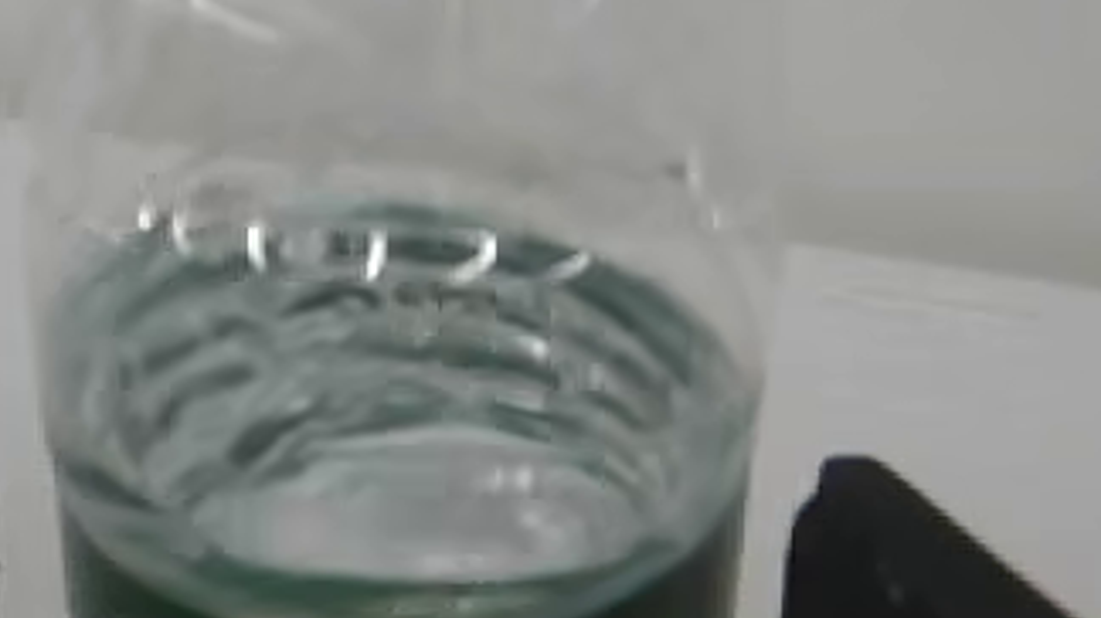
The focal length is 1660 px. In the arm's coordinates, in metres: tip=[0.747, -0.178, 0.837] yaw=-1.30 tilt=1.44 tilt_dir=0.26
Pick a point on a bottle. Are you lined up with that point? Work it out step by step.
Bottle: pixel (399, 117)
Where the gripper would land, going straight down: below the image
Error right in the image ≈ 0.016 m
Error up in the image ≈ 0.216 m
Image right, in the arm's axes = (cos(yaw), sin(yaw)) = (cos(-1.30), sin(-1.30)) = (0.267, -0.964)
Image up, in the arm's axes = (-sin(yaw), cos(yaw)) = (0.964, 0.267)
Move = error right × image right + error up × image up = 0.016 × (0.267, -0.964) + 0.216 × (0.964, 0.267) = (0.212, 0.042) m
Goal = tip + move = (0.747, -0.178) + (0.212, 0.042) = (0.959, -0.136) m
Distance to move = √(0.212² + 0.042²) = 0.216 m
Lined up (within 0.02 m)? 0.216 ≥ 0.02, so no
